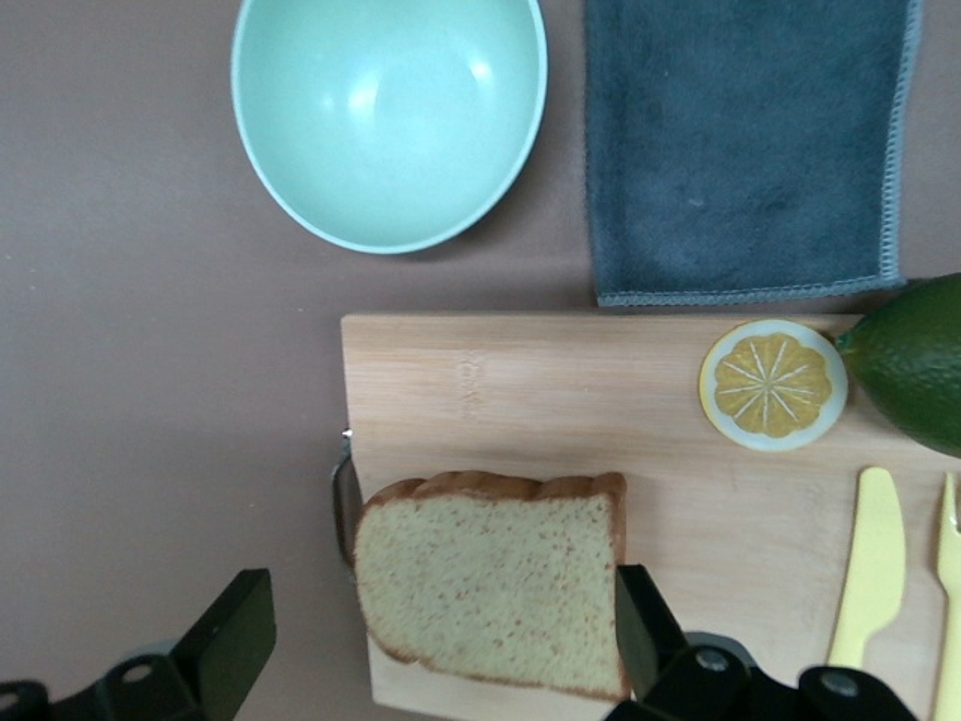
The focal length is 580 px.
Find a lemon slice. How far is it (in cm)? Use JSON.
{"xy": [771, 383], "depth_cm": 24.8}
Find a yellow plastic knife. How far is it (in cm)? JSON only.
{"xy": [868, 562], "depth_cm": 25.4}
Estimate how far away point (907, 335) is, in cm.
19.2
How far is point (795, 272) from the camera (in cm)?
24.6
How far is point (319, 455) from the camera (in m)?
0.34
